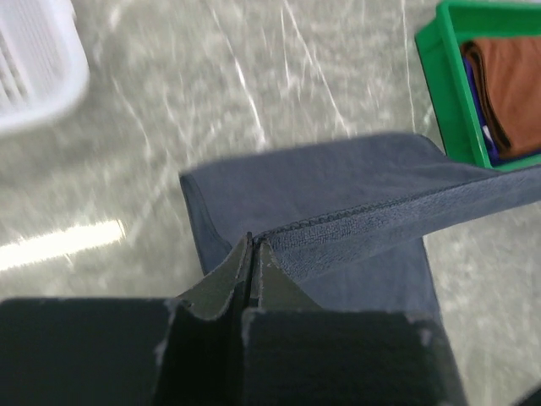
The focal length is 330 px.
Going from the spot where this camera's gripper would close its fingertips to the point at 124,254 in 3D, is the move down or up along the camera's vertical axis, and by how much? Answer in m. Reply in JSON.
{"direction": "down", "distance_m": 0.027}

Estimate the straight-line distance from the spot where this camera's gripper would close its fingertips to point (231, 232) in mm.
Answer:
184

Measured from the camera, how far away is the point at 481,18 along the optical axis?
491mm

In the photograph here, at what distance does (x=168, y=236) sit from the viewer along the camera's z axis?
1.051 feet

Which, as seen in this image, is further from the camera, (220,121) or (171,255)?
(220,121)

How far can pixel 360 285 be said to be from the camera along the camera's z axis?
1.287 feet

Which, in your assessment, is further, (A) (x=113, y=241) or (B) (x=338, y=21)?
(B) (x=338, y=21)

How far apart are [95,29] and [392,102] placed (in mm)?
368

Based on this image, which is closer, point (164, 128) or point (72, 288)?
point (72, 288)

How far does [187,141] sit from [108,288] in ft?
0.517

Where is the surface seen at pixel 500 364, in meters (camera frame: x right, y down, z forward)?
(0.337, 0.234, 0.478)

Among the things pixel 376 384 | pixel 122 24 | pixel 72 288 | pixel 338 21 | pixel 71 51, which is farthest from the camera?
pixel 338 21

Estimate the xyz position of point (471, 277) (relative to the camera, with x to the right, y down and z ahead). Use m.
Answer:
(0.294, 0.106, 0.477)

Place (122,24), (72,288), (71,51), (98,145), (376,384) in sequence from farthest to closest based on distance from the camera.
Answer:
(122,24), (98,145), (72,288), (71,51), (376,384)

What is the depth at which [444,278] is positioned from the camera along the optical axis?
45.5cm

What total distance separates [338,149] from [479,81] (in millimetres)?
223

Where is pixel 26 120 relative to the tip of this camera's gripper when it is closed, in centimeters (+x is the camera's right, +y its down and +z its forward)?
(-14.0, -6.8, 4.7)

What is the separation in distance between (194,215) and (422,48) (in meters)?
0.412

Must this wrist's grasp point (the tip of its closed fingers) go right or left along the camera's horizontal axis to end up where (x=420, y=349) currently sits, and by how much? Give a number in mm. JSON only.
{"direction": "right", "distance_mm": 20}

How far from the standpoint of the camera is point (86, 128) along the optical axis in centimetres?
30.3

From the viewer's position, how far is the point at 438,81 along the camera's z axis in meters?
0.469

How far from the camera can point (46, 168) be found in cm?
28.7

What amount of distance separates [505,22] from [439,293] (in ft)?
1.443

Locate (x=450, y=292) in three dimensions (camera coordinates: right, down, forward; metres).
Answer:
(0.253, 0.121, 0.457)

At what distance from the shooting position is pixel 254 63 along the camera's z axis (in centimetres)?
38.0

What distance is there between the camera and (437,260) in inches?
17.89

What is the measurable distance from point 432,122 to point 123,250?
447 millimetres
